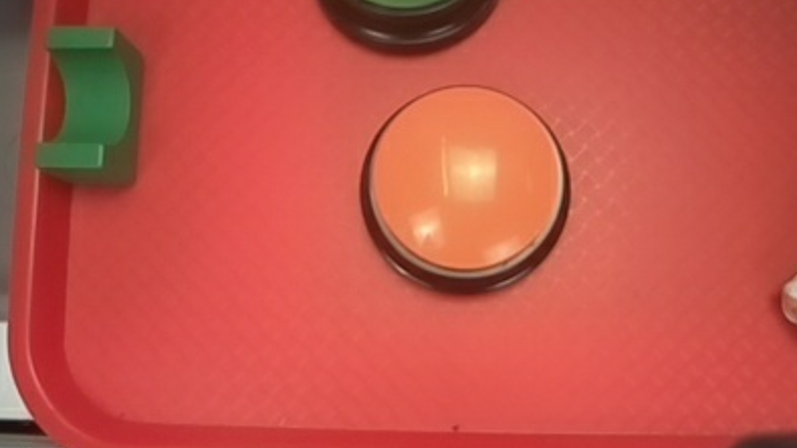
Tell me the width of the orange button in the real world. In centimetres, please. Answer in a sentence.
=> For the orange button, the width is 7.9 cm.
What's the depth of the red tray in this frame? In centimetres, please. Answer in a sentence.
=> The z-distance from the camera to the red tray is 28.6 cm.
